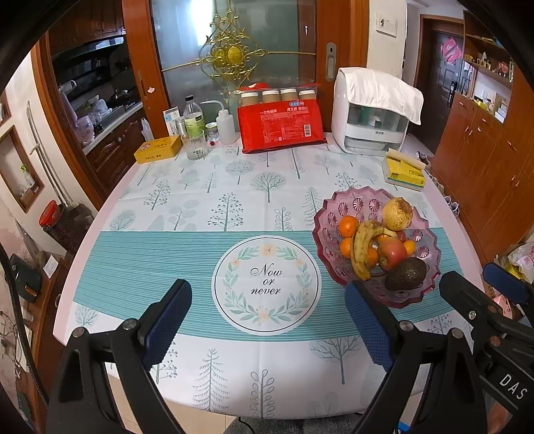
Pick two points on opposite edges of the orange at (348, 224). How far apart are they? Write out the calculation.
True span ≈ 4.2 cm
Endpoints: (348, 215), (348, 237)
Span in the image = 237 - 215 = 22 px
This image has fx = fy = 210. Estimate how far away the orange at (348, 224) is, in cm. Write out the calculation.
Distance from the camera = focal length * true span / span in the image = 210 * 4.2 / 22 = 40.1 cm
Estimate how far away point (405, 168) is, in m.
0.50
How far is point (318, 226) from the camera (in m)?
0.36
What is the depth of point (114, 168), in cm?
128.6
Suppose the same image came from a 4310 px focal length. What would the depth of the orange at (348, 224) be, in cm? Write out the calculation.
Distance from the camera = focal length * true span / span in the image = 4310 * 4.2 / 22 = 822.8 cm
